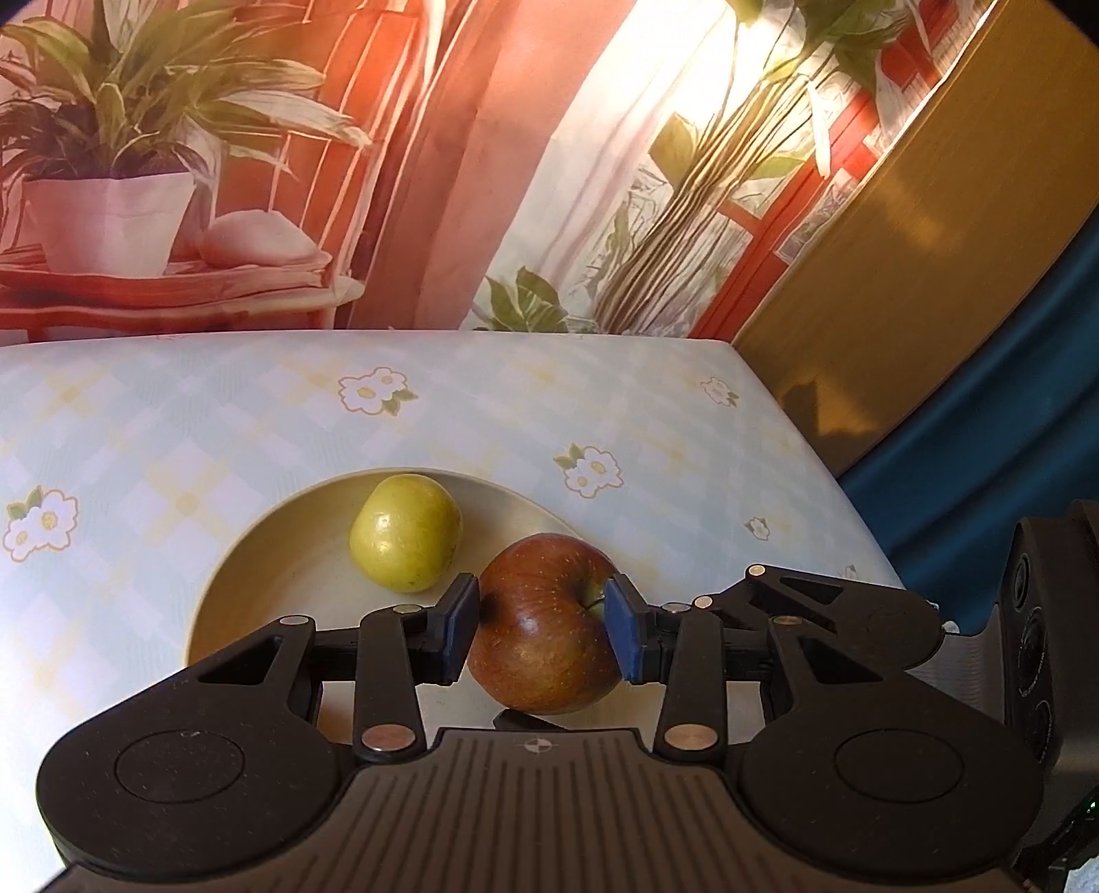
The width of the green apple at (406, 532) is 4.1 cm.
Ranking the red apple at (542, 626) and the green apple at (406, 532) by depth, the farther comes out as the green apple.
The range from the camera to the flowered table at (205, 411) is 22.6 cm.
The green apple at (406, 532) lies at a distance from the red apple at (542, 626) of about 7.3 cm.
